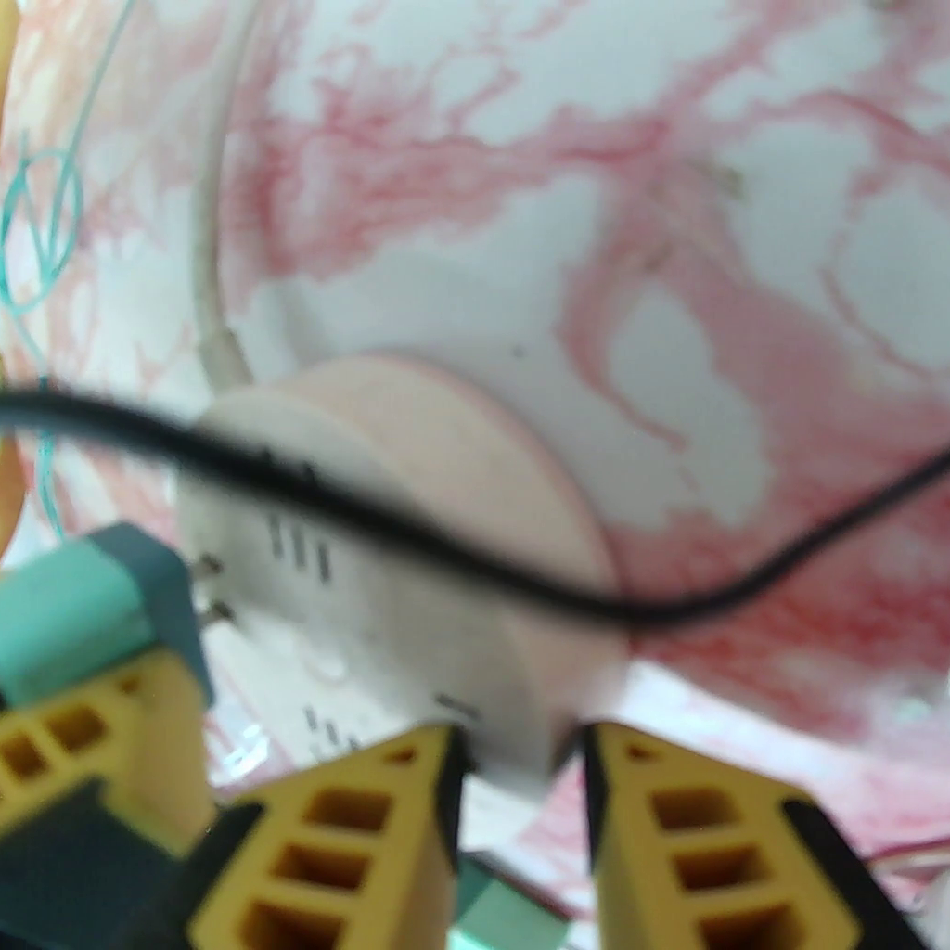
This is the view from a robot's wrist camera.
Prompt: Is the plug at <51, 612> on the gripper's right or left side?
A) right
B) left
Response: B) left

Prompt: find the forward offset of the socket at <487, 481> from the fingertips along the gripper's axis
Response: 0.018 meters

Prompt: How far should the hand move laterally to line up with the socket at <487, 481>?
Response: Left 0.007 meters

